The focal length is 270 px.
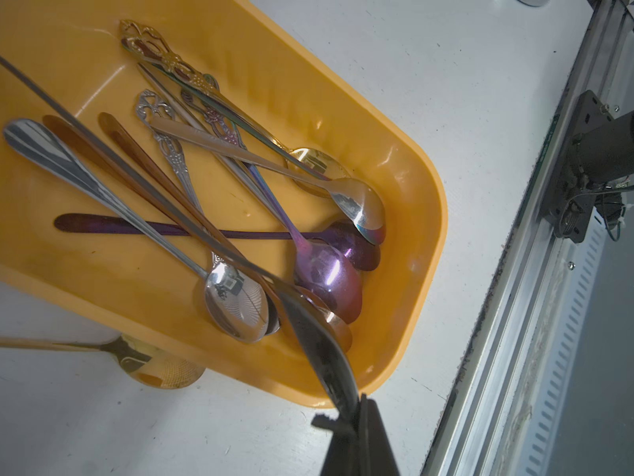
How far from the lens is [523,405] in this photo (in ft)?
0.771

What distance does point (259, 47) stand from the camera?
180 mm

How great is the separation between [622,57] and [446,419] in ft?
1.725

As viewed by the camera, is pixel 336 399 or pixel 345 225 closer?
pixel 336 399

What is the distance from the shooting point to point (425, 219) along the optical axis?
17.9cm

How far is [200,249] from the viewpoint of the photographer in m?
0.196

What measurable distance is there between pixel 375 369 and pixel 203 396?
0.120 metres

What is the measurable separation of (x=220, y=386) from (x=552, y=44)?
54.9cm

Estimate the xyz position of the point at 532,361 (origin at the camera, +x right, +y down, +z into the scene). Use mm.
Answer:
(221, 118, 245)

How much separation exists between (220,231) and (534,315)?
31.3 centimetres

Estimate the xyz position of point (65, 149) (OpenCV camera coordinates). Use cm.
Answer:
(-13.8, -4.5, 16.7)

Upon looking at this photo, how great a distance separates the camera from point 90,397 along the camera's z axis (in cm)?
17.1

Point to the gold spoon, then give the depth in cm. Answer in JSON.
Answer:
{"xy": [155, 365], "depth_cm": 17.4}

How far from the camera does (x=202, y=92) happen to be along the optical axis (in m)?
0.206

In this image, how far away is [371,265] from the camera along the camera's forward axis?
0.211 metres

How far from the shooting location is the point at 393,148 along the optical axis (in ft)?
0.598

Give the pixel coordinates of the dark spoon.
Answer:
(313,329)

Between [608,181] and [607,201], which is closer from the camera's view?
[608,181]

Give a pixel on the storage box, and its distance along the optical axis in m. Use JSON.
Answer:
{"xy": [415, 248], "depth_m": 0.181}

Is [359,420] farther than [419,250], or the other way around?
[419,250]
